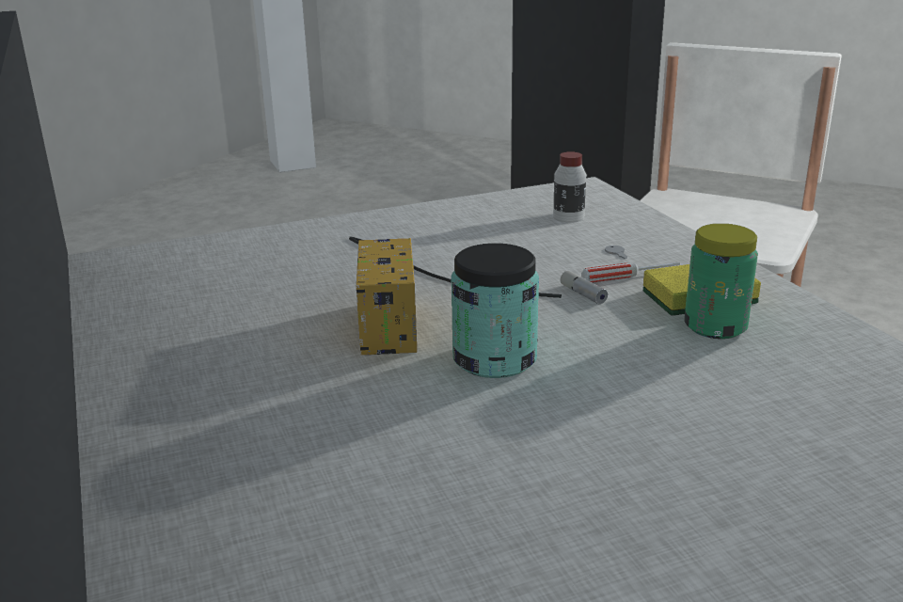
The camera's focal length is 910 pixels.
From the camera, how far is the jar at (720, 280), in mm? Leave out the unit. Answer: 916
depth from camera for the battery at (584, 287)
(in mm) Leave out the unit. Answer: 1039
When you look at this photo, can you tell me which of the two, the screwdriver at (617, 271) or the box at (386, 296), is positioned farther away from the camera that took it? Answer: screwdriver
